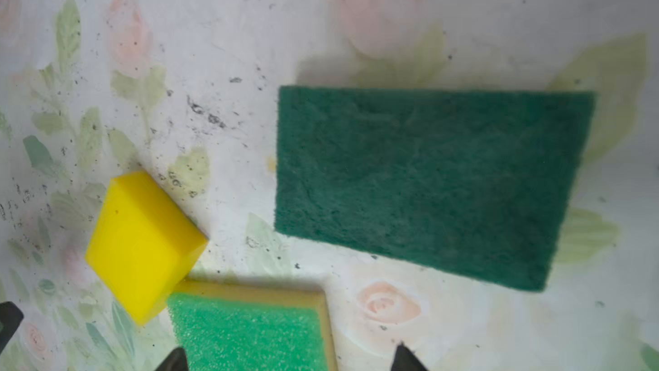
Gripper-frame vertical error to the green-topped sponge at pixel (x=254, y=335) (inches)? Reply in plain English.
The TCP, moving up or down in the gripper's own frame to center on the green-topped sponge at pixel (x=254, y=335), needs to go 2.9 inches down.
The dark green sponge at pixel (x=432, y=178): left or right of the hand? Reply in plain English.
The dark green sponge at pixel (x=432, y=178) lies to the gripper's right.
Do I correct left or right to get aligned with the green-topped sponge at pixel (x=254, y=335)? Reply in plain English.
The lateral correction needed for the green-topped sponge at pixel (x=254, y=335) is to the left.
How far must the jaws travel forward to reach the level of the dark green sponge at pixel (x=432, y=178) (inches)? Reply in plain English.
The forward distance from the fingertips along the approach axis to the dark green sponge at pixel (x=432, y=178) is 2.0 inches.
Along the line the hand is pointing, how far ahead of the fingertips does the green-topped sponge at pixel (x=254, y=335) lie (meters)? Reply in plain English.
Measured along the approach axis, the fingertips are short of the green-topped sponge at pixel (x=254, y=335) by 0.067 meters.
